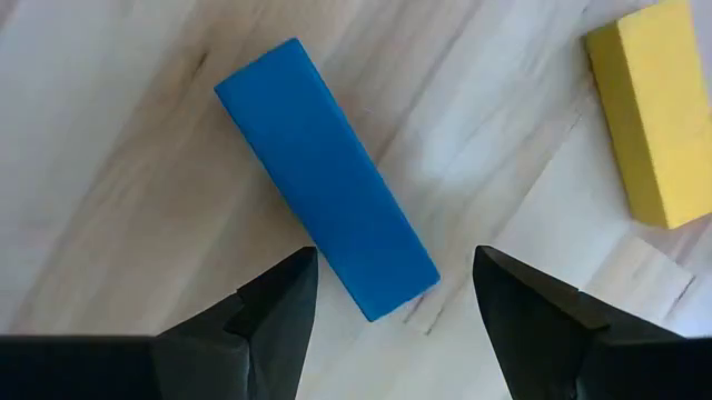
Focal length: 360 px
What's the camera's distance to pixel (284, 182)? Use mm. 107 mm or so.
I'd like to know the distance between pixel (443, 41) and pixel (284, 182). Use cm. roughly 7.6 cm
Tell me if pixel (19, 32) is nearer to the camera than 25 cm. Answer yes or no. yes
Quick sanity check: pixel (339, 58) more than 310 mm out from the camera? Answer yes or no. no
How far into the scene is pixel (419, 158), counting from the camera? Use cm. 13.3 cm from the camera.
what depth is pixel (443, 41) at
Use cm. About 12.8 cm from the camera.
